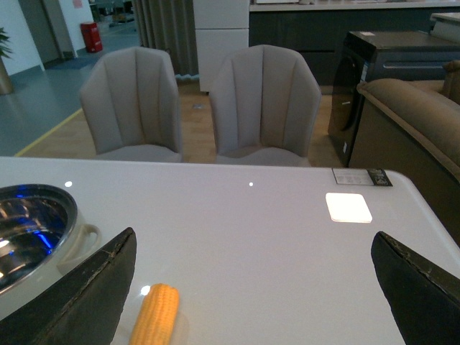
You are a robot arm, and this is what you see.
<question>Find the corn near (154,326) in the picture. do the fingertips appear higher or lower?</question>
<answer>Higher</answer>
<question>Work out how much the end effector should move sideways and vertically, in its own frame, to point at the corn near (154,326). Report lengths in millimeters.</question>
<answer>Left 105 millimeters, down 278 millimeters</answer>
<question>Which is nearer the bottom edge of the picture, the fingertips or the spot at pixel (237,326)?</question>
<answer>The spot at pixel (237,326)</answer>
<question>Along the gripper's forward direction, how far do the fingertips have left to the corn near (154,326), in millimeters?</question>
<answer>Around 141 millimeters</answer>
